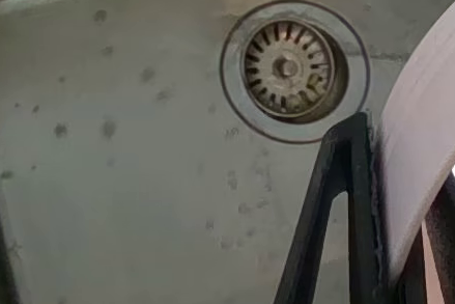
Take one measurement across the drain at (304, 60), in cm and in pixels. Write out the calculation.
Real span ≈ 11.6 cm
Edges: (235, 110), (349, 28)
Span in pixels = √((349 - 235)² + (110 - 28)²) = 140 px
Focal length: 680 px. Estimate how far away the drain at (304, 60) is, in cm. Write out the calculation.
Distance from the camera = focal length × real span / span in pixels = 680 × 11.6 / 140 = 56.3 cm
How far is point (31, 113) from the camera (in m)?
0.490
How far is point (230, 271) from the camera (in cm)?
49.8
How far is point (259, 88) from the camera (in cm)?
52.7
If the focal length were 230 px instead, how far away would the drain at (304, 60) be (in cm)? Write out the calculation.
Distance from the camera = focal length × real span / span in pixels = 230 × 11.6 / 140 = 19.1 cm
